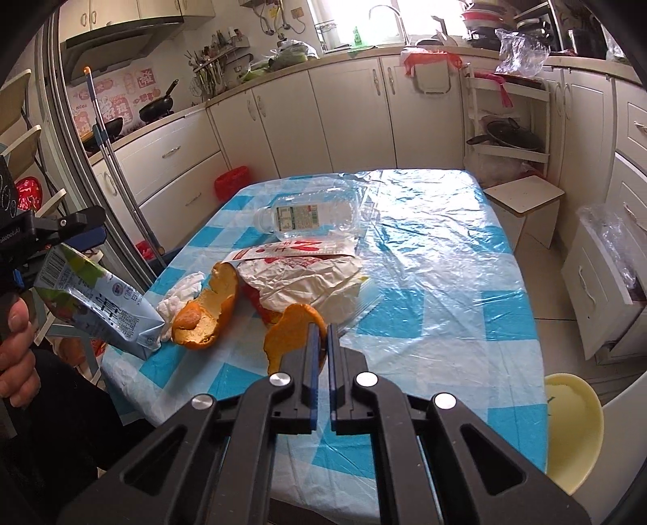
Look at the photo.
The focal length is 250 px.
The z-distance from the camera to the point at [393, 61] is 82 cm.
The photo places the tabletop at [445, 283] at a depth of 22 cm.
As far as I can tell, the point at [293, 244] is 30 cm from the camera.
